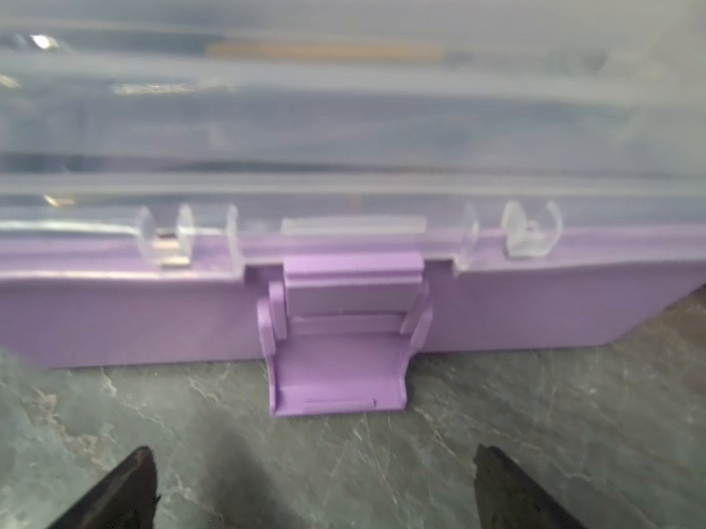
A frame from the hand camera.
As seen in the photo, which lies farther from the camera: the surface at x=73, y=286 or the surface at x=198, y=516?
surface at x=198, y=516
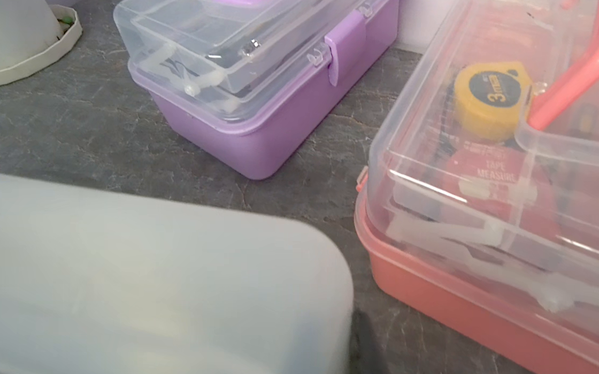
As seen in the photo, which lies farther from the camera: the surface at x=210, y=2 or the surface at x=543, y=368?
surface at x=210, y=2
